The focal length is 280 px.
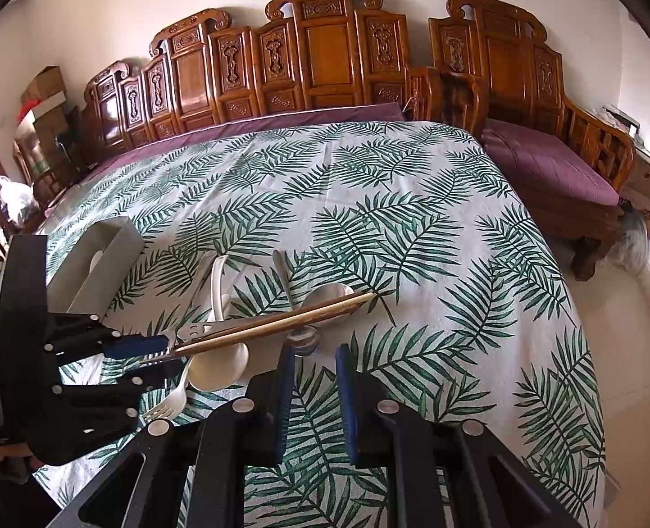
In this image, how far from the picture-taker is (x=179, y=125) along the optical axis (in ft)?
4.010

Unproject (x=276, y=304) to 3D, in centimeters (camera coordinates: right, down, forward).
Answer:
(-4.5, 3.8, 25.8)

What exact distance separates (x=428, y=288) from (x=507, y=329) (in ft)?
0.290

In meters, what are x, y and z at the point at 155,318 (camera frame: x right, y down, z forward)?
(-0.186, 0.057, 0.259)

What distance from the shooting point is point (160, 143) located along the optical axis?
119.0cm

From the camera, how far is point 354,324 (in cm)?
23.4

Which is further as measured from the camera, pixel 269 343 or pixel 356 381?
pixel 269 343

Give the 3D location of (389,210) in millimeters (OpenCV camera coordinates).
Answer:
(81, -67, 339)

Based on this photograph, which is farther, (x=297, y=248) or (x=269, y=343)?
(x=297, y=248)

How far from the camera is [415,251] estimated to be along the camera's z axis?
0.287 metres

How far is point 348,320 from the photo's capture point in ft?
0.779

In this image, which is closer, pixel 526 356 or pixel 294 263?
pixel 526 356

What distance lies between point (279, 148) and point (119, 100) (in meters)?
1.547

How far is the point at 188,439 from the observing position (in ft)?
0.198

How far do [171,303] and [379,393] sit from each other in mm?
264

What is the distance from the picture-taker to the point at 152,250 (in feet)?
1.134

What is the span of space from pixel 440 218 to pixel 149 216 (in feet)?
1.525

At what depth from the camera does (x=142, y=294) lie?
28.7 cm

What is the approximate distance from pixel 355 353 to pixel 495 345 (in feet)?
0.412

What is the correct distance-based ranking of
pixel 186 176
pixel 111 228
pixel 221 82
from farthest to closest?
pixel 221 82
pixel 186 176
pixel 111 228

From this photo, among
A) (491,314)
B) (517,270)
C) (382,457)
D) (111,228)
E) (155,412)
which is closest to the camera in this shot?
(382,457)

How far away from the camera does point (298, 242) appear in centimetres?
31.6

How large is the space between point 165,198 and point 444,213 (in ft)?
1.555
